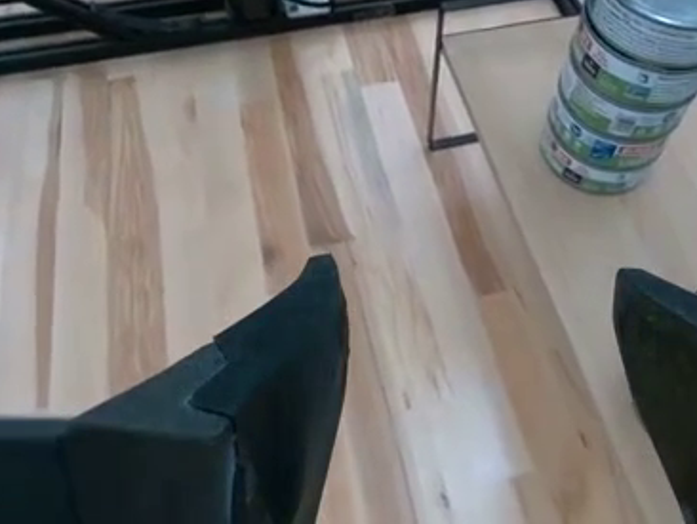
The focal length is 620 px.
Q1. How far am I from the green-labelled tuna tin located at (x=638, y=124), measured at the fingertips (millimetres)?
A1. 298

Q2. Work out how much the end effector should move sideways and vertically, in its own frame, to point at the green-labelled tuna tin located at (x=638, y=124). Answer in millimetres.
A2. right 116, then down 41

